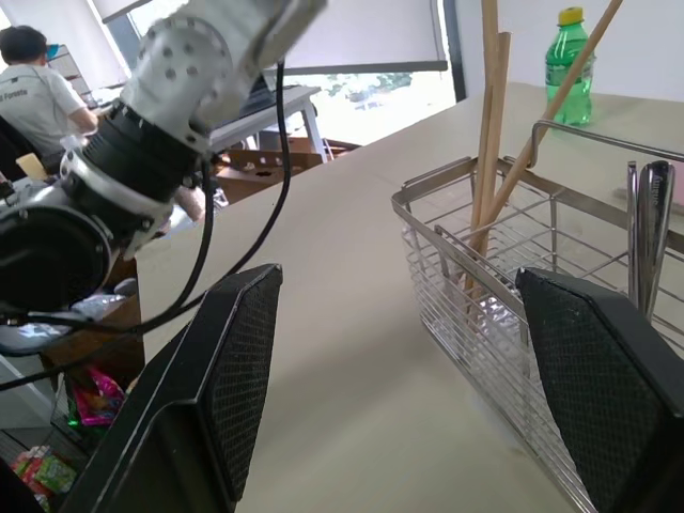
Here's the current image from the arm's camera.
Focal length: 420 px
* **depth to the spot at pixel (341, 359):** 37.6 centimeters.
* **farther from camera (the spot at pixel (153, 126) vs the spot at pixel (219, 439)):** The spot at pixel (153, 126).
* **the spot at pixel (61, 180) distance to camera:** 25.2 centimeters.
* **the spot at pixel (633, 326) distance from lens:** 6.6 centimeters.
* **3D dist the spot at pixel (633, 326) to the spot at pixel (341, 359):** 32.3 centimeters.
* **the spot at pixel (175, 24) depth (from camera):** 22.8 centimeters.
* **sensor-to-spot at pixel (246, 291) distance:** 7.8 centimeters.
